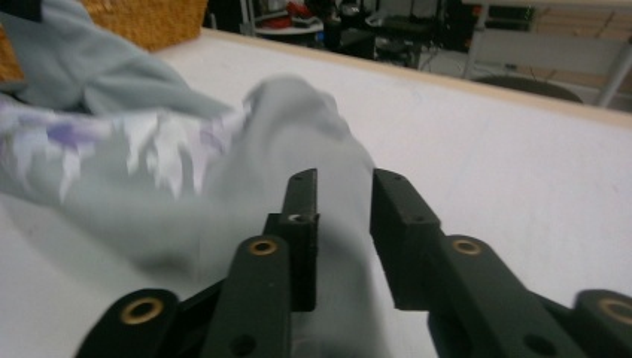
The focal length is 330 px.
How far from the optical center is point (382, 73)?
427 mm

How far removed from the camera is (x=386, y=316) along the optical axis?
0.163 meters

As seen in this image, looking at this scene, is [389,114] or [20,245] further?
[389,114]

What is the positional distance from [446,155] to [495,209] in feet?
0.218

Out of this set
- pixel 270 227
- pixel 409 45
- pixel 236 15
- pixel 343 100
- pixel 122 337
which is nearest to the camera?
pixel 122 337

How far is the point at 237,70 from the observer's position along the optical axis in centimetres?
44.4

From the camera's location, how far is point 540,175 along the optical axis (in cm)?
25.0

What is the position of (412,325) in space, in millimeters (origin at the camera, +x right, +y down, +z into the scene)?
(48, 73, 159)

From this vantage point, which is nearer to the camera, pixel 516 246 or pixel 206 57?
pixel 516 246

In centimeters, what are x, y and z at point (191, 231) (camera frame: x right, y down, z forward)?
(-7.4, 3.2, 19.2)

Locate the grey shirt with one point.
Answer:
[151, 170]

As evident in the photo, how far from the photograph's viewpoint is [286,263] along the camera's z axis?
65 mm

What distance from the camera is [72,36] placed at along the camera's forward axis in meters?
0.263

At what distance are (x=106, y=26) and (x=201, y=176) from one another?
36.5cm

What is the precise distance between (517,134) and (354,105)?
0.160m

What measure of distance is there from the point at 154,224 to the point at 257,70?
0.302 metres

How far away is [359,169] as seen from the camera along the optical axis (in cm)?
25.4

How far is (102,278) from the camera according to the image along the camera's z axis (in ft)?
0.601
